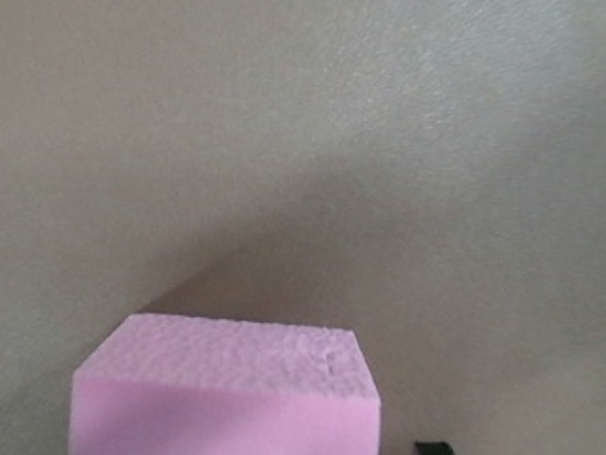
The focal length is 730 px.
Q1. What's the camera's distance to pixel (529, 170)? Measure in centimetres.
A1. 19.4

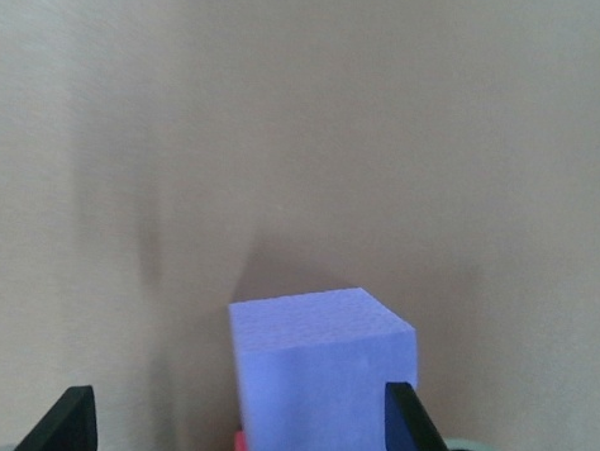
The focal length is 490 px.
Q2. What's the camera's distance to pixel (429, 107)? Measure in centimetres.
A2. 22.2

